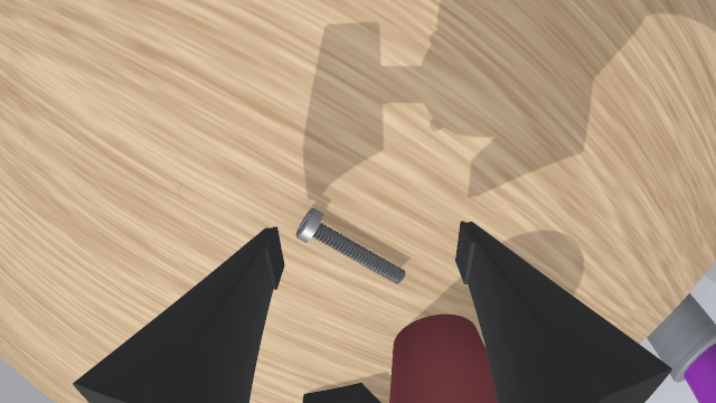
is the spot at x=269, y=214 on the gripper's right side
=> no
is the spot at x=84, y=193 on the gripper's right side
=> no
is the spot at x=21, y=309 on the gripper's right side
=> no
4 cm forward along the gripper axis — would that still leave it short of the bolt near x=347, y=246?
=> no
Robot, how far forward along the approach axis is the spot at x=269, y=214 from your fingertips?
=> approx. 0.030 m
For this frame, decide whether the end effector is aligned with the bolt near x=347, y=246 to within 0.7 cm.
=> no
